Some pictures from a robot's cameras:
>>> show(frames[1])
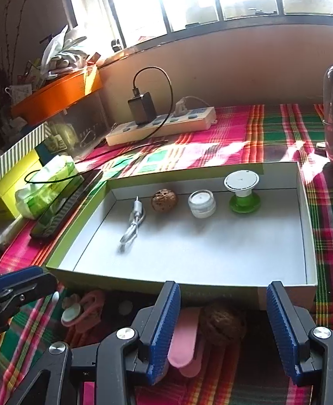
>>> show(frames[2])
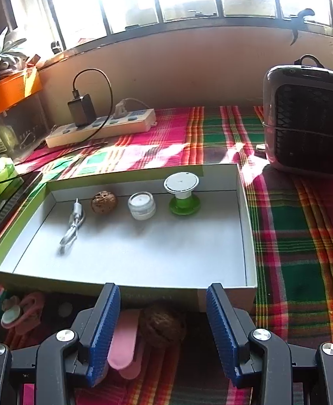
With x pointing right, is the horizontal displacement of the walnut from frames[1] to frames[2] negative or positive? Negative
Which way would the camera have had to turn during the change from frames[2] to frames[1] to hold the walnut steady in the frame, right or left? Right
